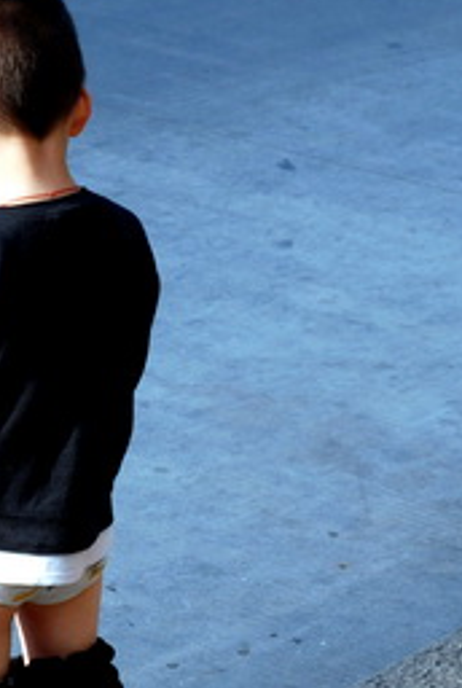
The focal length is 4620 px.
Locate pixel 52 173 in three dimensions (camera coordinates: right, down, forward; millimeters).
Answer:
(-213, -203, 5501)

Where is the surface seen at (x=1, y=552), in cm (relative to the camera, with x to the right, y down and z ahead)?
(-28, 25, 559)

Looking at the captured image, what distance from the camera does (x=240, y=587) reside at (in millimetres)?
8473

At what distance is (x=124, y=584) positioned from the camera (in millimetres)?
8447

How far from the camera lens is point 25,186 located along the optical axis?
18.0 ft

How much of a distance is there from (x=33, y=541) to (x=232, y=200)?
22.8 ft

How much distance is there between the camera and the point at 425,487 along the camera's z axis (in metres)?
9.33

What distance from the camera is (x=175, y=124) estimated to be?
13.6 meters

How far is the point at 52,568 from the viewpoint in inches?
221

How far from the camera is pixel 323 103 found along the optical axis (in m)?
14.1

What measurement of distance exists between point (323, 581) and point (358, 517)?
533mm

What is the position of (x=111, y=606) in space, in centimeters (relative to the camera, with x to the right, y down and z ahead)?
(-21, 47, 830)

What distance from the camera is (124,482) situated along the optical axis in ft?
30.4
